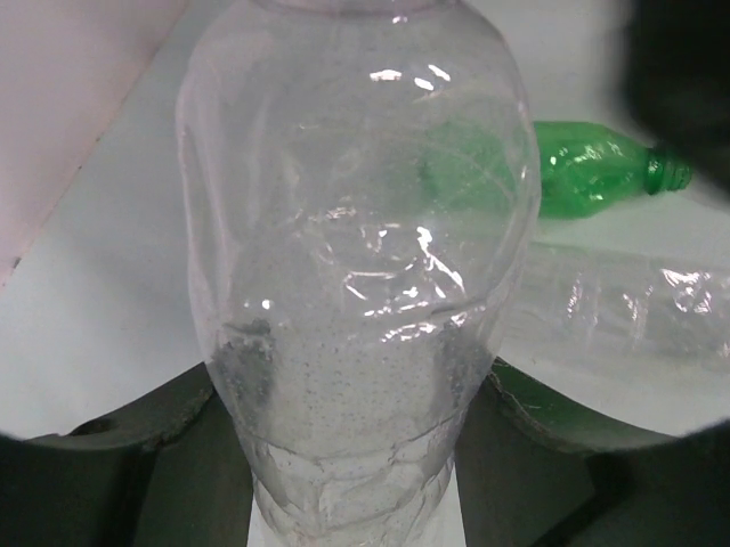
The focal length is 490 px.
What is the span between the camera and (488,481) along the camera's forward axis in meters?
0.096

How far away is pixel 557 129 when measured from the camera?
0.295 m

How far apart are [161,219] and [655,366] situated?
439 millimetres

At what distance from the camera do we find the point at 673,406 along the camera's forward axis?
10.50 inches

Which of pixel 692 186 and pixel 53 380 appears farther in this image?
pixel 53 380

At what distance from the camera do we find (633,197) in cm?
30.9

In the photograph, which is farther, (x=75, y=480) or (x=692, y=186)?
(x=692, y=186)

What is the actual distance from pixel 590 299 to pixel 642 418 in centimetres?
7.3

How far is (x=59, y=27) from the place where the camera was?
20.64 inches

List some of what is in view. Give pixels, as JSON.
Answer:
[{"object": "clear bottle", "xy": [355, 228]}]

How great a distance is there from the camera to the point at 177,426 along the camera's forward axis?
7.5 centimetres

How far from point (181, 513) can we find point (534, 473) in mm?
52

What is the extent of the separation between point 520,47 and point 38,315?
21.29 inches

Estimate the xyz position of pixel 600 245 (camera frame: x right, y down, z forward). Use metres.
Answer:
(0.149, -0.018, 0.309)

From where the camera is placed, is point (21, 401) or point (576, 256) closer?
point (576, 256)

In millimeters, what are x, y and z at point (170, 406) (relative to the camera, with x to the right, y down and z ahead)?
(-34, 23, 85)

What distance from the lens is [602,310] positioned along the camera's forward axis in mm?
274

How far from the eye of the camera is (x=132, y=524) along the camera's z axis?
6.1 cm
